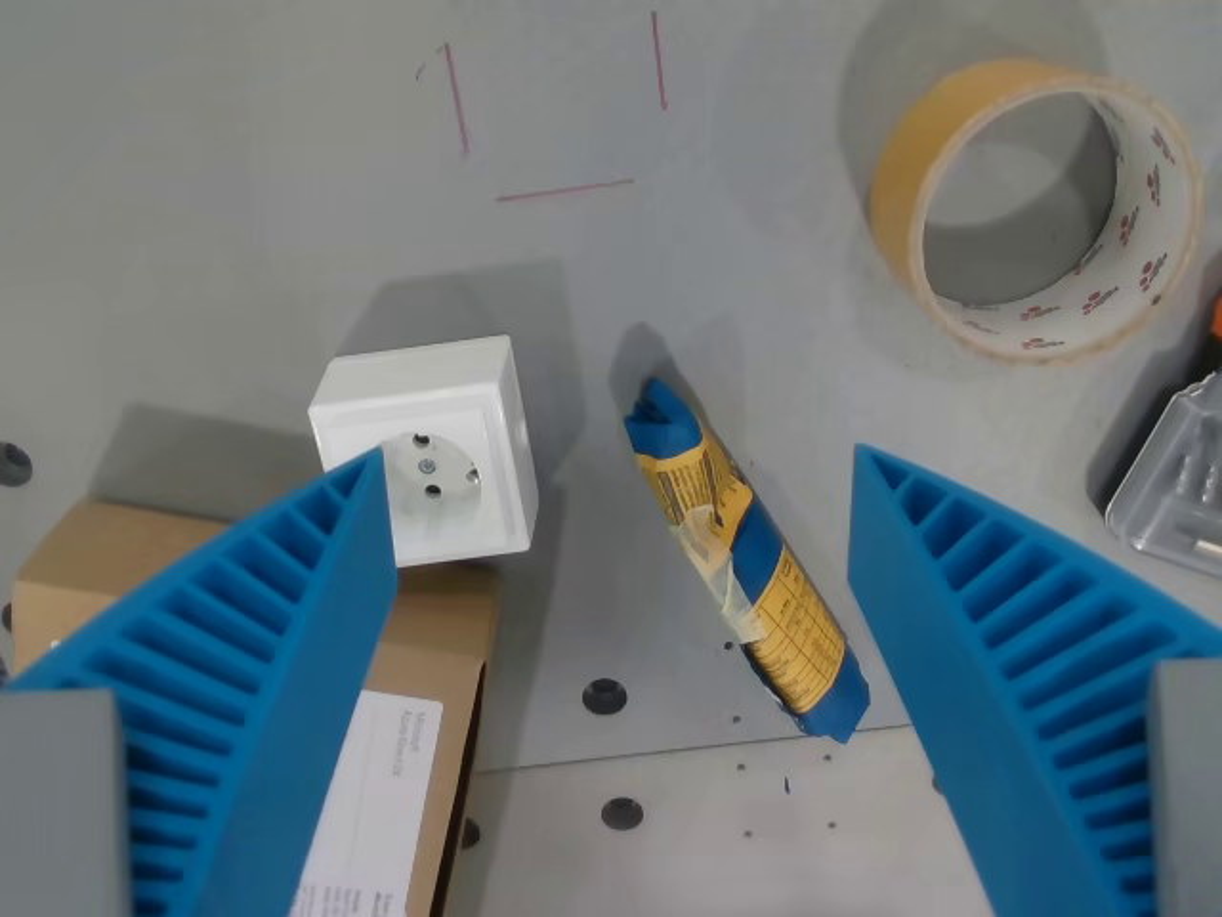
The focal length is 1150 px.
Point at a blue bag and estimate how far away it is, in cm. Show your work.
Pixel: (741, 564)
Endpoints: (638, 398), (851, 734)
Apparent size = sqrt((851 - 638)^2 + (734 - 398)^2) = 398 px
Real size ≈ 15.1 cm
Depth = focal length * real size / apparent size = 1150 * 15.1 / 398 = 43.6 cm
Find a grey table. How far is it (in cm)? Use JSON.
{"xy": [230, 191], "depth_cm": 37.5}
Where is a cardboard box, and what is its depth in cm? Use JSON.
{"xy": [113, 574], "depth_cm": 38.3}
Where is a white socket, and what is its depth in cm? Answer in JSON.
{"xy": [436, 449], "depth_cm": 37.9}
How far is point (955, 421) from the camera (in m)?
0.417
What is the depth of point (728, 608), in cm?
40.4
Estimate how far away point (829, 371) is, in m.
0.407
